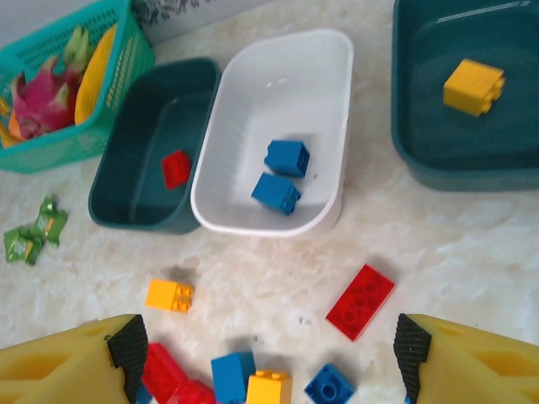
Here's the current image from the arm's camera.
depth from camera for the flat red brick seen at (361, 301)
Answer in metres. About 0.298 metres.
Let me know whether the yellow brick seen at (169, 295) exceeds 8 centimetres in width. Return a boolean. False
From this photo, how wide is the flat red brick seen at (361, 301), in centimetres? About 3.3 centimetres.
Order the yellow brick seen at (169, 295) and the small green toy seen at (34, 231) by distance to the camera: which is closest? The yellow brick.
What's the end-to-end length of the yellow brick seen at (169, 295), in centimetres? About 5.0 centimetres.
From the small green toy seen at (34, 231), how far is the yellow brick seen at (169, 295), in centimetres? About 33.7 centimetres.
